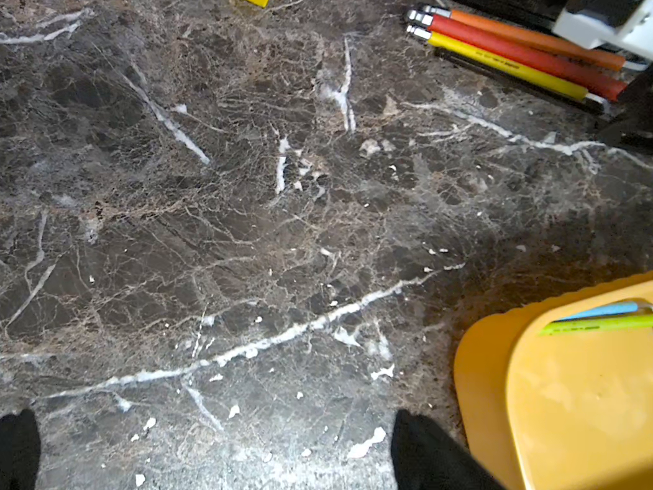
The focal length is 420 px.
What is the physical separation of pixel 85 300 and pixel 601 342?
1.225 ft

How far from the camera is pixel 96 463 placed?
0.799 ft

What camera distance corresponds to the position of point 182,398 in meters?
0.266

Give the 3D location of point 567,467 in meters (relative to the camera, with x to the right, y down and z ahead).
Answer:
(0.159, 0.142, 0.361)

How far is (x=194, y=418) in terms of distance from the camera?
26.8 cm

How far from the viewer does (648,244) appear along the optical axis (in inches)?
16.24

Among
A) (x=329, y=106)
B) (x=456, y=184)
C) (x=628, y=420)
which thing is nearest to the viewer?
(x=329, y=106)

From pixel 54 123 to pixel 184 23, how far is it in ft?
0.380

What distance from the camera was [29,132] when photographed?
0.775 ft

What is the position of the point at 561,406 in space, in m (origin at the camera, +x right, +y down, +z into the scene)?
(0.158, 0.104, 0.362)

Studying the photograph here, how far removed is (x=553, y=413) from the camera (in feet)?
1.181

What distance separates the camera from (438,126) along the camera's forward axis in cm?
35.1

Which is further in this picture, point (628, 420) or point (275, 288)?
point (628, 420)

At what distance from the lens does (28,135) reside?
23.6 cm

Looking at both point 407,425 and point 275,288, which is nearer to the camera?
point 407,425

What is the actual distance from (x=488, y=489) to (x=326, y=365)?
0.223m

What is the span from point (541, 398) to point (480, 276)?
3.45 inches
